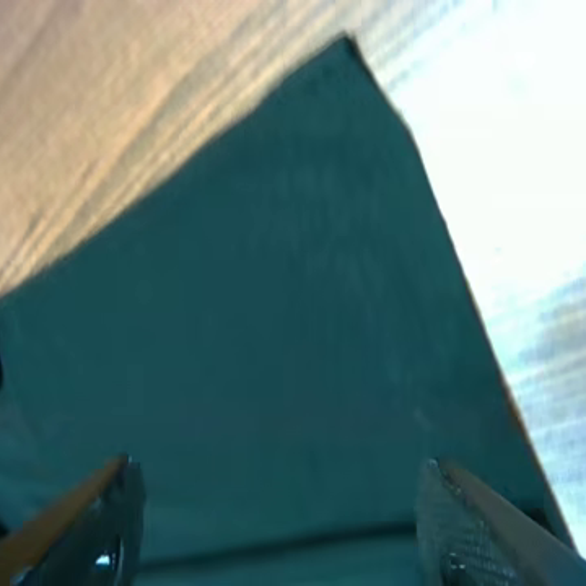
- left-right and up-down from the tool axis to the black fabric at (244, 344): Left 2 cm, down 7 cm
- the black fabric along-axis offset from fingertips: 17 cm
